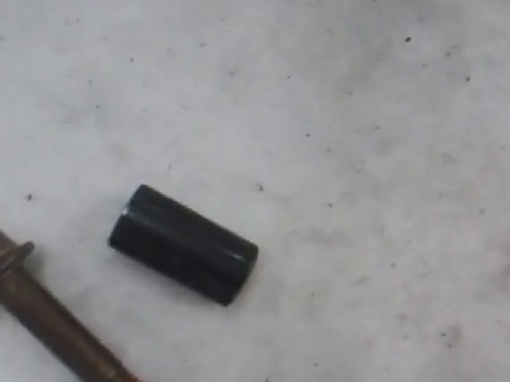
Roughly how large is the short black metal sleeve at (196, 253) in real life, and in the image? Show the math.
Real span ≈ 3.3 cm
Edges: (123, 213), (246, 280)
Span in pixels = √((246 - 123)² + (280 - 213)²) = 140 px
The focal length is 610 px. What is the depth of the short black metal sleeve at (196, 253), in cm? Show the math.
Distance = focal length · real span / span in pixels = 610 · 3.3 / 140 = 14.4 cm
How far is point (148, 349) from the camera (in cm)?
15.9
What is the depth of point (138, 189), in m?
0.15
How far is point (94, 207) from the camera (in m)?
0.15
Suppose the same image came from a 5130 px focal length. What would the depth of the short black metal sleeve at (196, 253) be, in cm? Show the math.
Distance = focal length · real span / span in pixels = 5130 · 3.3 / 140 = 120.9 cm
